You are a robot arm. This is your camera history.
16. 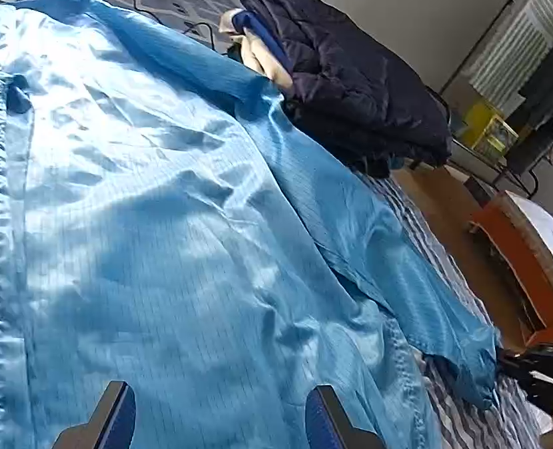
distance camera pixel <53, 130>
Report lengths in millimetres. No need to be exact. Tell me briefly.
It's 331 mm away.
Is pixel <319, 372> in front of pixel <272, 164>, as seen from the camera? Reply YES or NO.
YES
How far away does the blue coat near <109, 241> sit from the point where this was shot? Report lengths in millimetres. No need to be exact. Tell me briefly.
273 mm, roughly.
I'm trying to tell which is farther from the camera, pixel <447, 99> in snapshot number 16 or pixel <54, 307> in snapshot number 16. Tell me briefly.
Pixel <447, 99> in snapshot number 16, I'd say.
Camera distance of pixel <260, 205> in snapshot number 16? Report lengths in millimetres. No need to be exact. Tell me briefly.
Somewhere near 390 mm.
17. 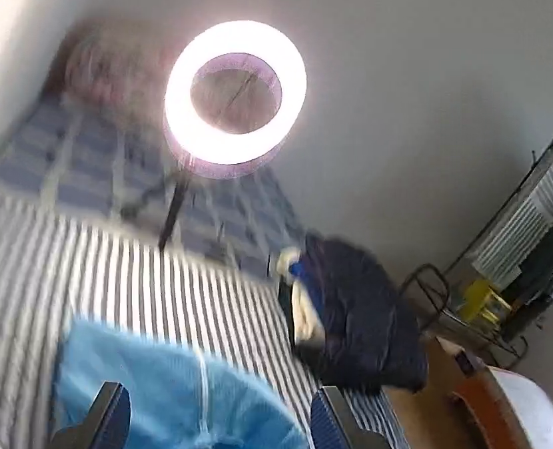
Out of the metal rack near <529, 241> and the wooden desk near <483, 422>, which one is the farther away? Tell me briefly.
The metal rack, by depth.
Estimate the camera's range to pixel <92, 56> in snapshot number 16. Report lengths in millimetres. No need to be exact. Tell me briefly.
The camera is 474 mm from pixel <92, 56> in snapshot number 16.
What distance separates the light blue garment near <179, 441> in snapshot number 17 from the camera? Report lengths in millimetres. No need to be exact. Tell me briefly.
It's roughly 432 mm from the lens.
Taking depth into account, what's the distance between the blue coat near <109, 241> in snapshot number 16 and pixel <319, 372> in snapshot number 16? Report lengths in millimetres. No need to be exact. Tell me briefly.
Straight line: 179 mm.
